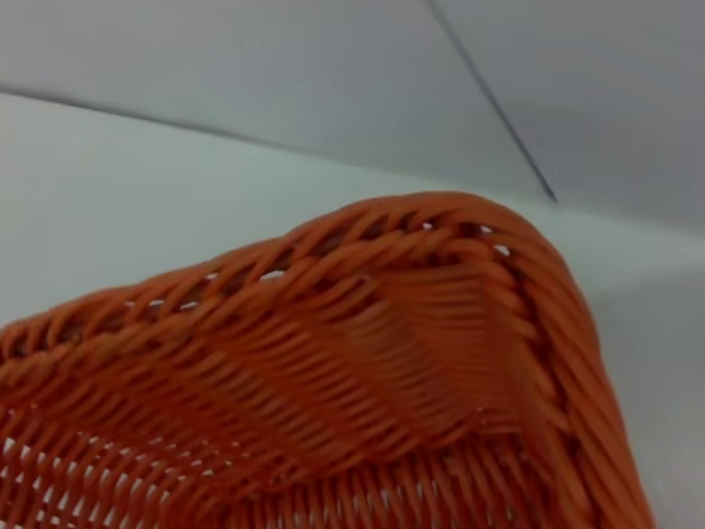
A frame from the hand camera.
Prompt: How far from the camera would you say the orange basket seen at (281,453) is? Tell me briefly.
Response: Roughly 31.8 cm from the viewpoint.

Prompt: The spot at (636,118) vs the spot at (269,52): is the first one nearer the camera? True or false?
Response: True

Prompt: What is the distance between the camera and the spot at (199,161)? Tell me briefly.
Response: The spot at (199,161) sits about 46.4 cm away.

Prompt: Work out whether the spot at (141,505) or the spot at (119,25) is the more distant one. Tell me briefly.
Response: The spot at (119,25) sits farther back.

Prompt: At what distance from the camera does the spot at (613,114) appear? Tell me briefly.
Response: About 27.2 cm from the camera.

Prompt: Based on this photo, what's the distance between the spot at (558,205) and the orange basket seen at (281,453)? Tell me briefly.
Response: It's about 13.7 cm.

